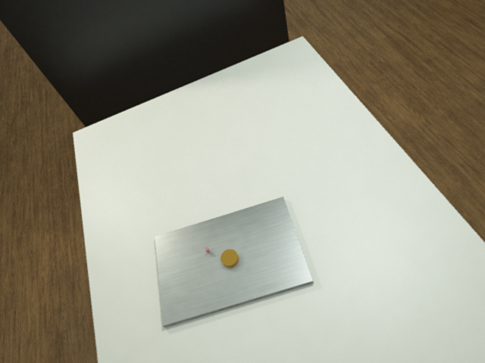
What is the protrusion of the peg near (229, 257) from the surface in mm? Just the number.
7

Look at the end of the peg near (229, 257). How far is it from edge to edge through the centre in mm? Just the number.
24

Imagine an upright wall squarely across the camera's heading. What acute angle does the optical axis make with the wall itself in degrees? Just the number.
37

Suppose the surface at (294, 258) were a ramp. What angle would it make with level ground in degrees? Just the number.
0

